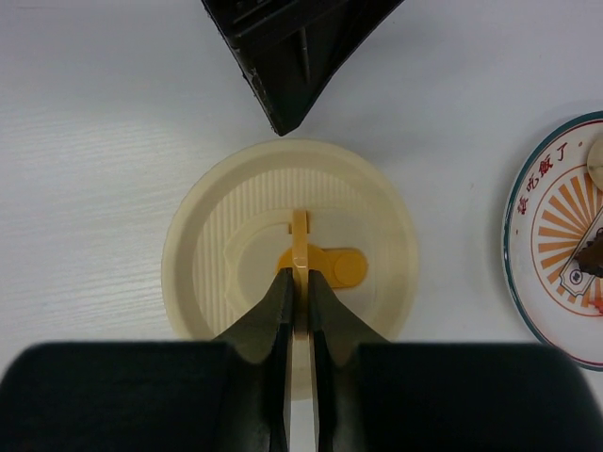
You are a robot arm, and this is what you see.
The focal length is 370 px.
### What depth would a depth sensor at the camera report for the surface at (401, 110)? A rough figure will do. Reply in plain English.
Close to 27 cm.

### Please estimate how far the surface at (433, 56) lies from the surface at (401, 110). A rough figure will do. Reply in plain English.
It comes to 5 cm.

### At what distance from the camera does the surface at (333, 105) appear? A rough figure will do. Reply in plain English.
Close to 26 cm.

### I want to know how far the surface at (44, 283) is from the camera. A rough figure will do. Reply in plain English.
23 cm, roughly.

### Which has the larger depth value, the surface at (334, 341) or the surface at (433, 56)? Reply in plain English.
It would be the surface at (433, 56).

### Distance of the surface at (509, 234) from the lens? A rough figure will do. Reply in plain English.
Around 26 cm.

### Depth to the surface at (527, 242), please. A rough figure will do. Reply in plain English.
28 cm or so.

